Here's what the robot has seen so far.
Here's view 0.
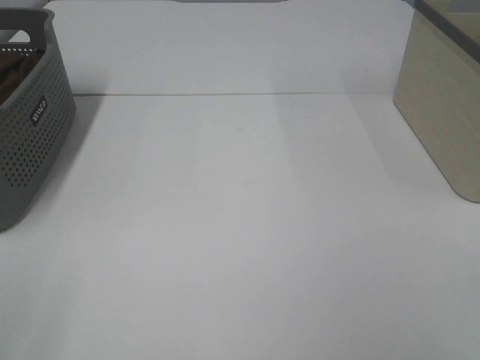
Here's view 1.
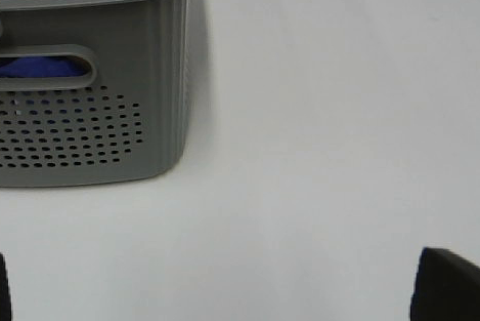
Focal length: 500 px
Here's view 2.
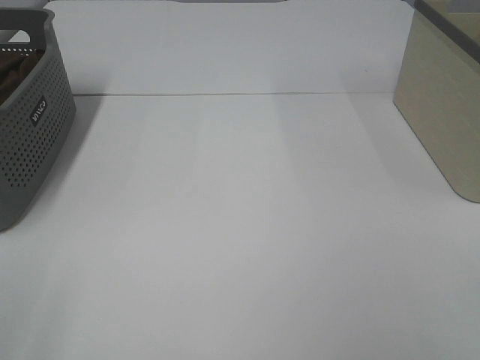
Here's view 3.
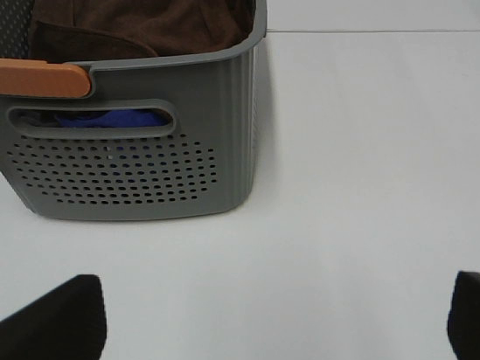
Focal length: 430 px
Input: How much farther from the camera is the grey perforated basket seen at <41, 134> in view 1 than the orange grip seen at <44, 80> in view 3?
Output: 9.0 cm
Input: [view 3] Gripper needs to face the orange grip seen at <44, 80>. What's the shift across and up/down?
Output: left: 15.3 cm, up: 3.8 cm
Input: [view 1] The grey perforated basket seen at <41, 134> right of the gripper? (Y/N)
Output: N
